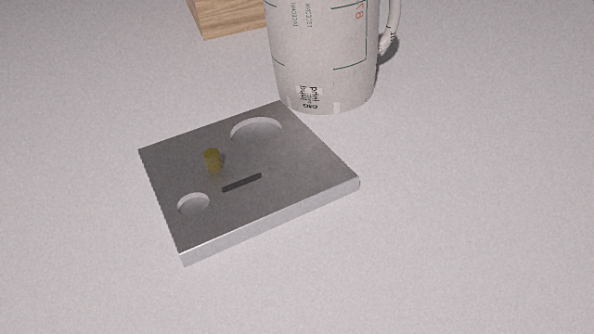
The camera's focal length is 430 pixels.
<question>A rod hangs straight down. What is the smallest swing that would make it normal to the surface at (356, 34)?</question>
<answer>About 89 deg.</answer>
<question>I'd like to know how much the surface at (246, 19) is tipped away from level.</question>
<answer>About 90 deg.</answer>
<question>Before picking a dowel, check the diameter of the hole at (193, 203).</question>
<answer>About 0.8 inches.</answer>
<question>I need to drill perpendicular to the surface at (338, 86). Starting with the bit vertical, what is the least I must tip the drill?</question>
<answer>About 87 deg.</answer>
